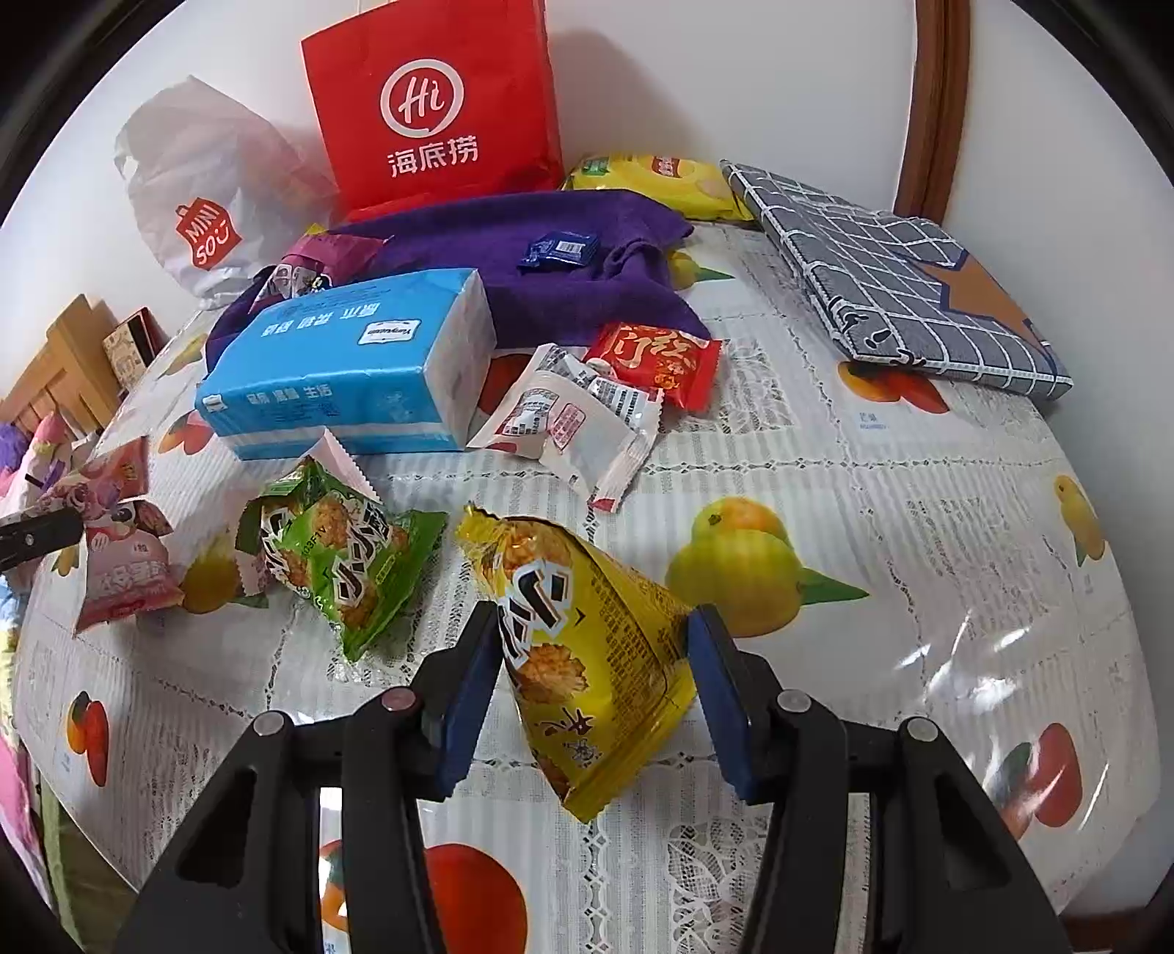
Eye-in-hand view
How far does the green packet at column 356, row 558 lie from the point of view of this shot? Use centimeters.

approximately 13.7 cm

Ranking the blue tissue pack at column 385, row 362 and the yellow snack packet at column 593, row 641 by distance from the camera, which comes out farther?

the blue tissue pack

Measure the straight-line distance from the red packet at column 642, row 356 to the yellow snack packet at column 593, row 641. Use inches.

approximately 6.0 in

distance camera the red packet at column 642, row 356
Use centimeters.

approximately 20.5 cm

